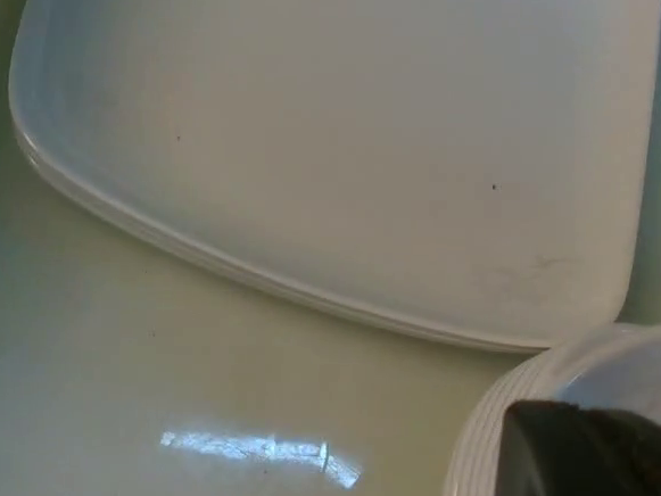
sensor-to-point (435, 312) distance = 14.3 inches
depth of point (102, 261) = 13.9 inches
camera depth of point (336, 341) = 14.7 inches
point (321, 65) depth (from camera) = 15.4 inches
